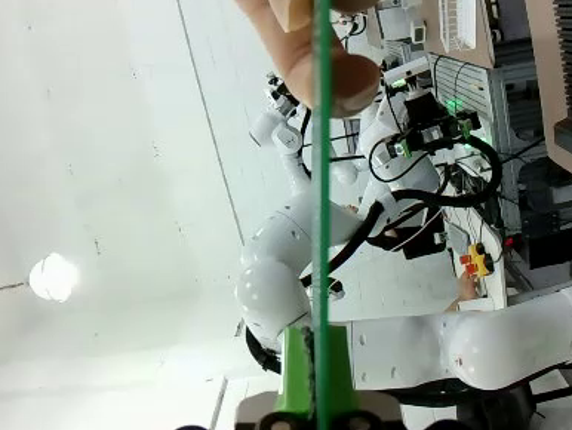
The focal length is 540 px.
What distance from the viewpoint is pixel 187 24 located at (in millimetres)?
4809

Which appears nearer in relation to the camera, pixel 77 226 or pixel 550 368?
pixel 550 368

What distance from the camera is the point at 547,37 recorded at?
0.70 m

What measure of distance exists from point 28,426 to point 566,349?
15.075 ft

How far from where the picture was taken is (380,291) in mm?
4996

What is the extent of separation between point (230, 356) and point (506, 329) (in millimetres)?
4293

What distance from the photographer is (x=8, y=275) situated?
5.70 metres

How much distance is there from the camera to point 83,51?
4.89 meters

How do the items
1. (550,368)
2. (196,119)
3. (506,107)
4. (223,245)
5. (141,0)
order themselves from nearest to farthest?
(550,368) → (506,107) → (141,0) → (196,119) → (223,245)

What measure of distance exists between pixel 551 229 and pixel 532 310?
4.453ft

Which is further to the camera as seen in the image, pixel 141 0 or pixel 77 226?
pixel 77 226

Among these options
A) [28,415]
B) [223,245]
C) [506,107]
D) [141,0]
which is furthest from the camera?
[223,245]

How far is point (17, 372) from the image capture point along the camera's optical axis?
16.012ft

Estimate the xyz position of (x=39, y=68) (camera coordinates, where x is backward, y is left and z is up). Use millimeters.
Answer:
(-4938, 2541, 1490)

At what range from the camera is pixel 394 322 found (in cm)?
78.5

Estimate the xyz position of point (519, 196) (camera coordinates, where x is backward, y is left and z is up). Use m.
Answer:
(-1.913, -0.895, 0.070)

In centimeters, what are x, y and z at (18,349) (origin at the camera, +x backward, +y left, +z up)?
(-532.9, 299.7, -150.2)

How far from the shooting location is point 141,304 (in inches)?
234.66

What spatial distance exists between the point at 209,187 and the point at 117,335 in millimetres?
1849

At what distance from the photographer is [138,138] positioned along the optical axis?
5.26 metres

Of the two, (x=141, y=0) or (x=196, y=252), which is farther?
(x=196, y=252)

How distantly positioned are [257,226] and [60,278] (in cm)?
250.9

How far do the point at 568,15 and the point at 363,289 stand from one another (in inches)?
182.12
